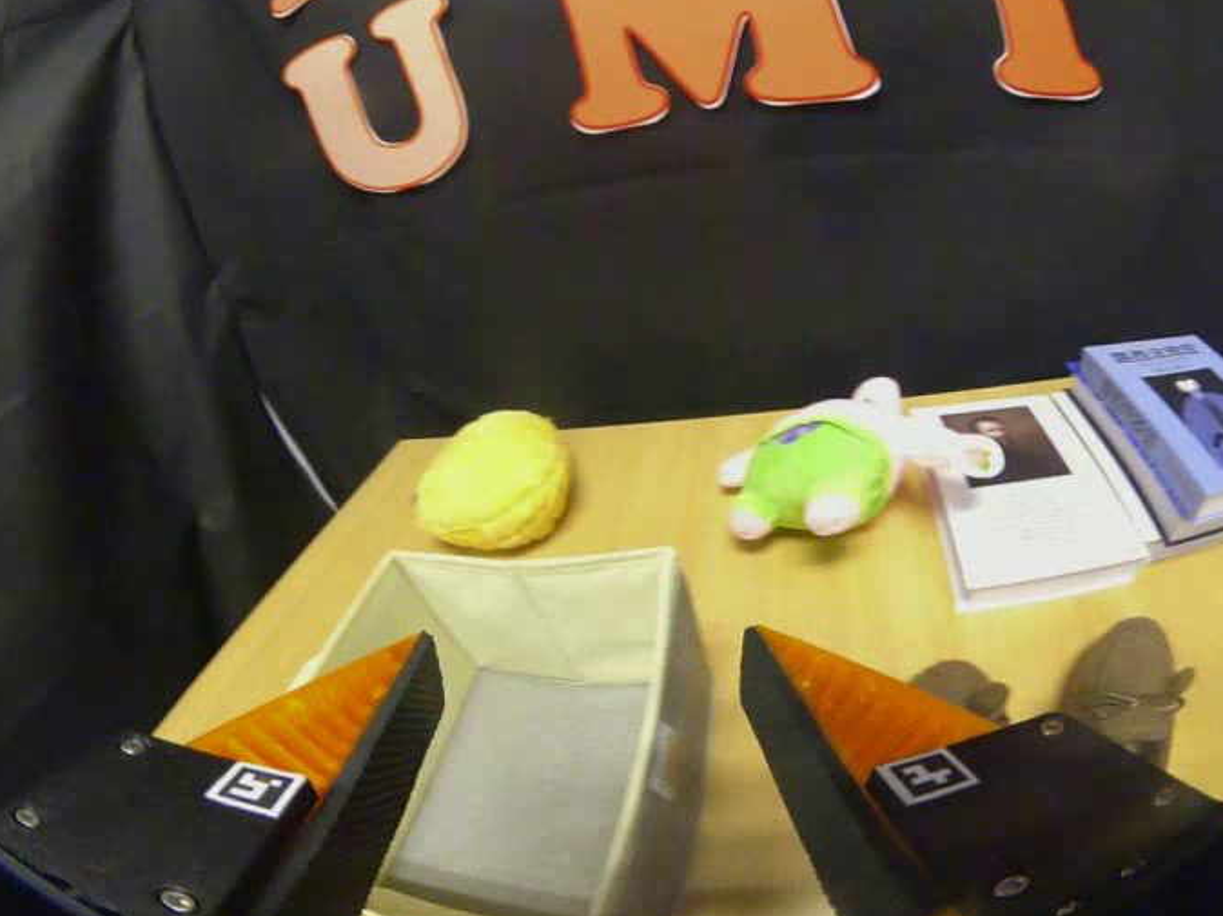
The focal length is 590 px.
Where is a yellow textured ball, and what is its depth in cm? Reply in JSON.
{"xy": [492, 487], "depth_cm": 54.1}
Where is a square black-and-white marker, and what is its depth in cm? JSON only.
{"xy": [258, 791], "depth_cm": 6.4}
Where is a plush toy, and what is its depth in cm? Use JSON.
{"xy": [815, 477], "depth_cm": 41.7}
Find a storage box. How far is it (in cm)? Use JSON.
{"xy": [590, 768], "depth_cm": 32.4}
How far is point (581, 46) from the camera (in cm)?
59.5
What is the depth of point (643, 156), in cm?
65.0
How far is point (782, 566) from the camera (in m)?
0.463
